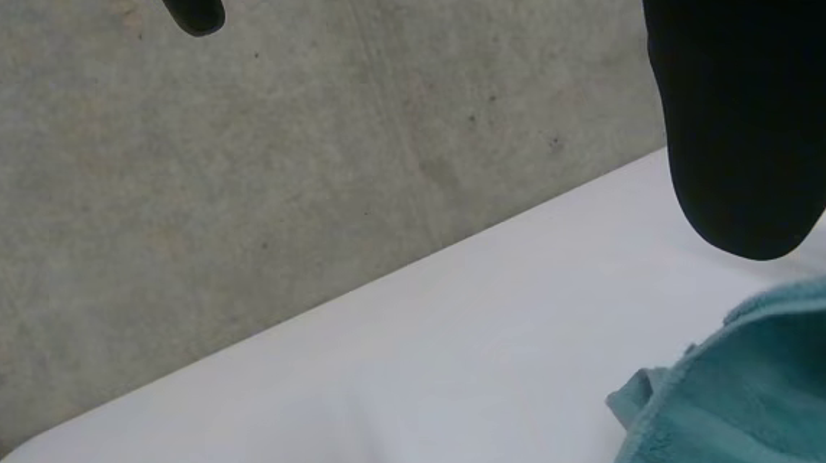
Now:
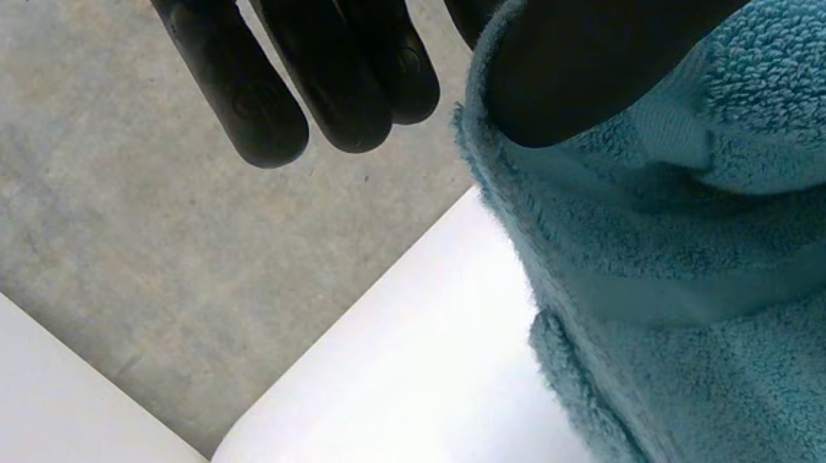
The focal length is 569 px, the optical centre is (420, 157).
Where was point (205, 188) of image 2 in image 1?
[104, 200]
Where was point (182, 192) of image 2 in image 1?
[79, 196]
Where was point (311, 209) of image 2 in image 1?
[199, 256]
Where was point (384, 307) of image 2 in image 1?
[229, 379]
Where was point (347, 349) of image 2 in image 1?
[176, 408]
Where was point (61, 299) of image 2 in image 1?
out of view
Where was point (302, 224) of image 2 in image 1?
[185, 266]
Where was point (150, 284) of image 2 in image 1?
[6, 273]
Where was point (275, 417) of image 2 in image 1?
[75, 452]
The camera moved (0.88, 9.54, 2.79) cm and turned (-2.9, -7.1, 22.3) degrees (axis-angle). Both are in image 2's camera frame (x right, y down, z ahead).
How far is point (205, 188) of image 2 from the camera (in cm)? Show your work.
Same point in image 1: (104, 200)
Lens distortion: small
With the camera's turn undone = (104, 200) rotated by (2.9, 7.1, -22.3) degrees = (222, 267)
Shift in y = 267 - 188 = 79 px
Pixels from centre = 267 - 157 = 110 px
Depth = (focal length * move down - pixels from centre * move ahead) / shift = (569 * 9.54 - 110 * 2.79) / 79 = (5428.26 - 306.9) / 79 = 5121.36 / 79 = 64.8 cm
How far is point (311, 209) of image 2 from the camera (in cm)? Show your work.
Same point in image 1: (199, 256)
Lens distortion: small
With the camera's turn undone = (199, 256) rotated by (2.9, 7.1, -22.3) degrees = (322, 284)
Shift in y = 284 - 209 = 75 px
Pixels from centre = 284 - 157 = 127 px
Depth = (focal length * move down - pixels from centre * move ahead) / shift = (569 * 9.54 - 127 * 2.79) / 75 = (5428.26 - 354.33) / 75 = 5073.93 / 75 = 67.7 cm
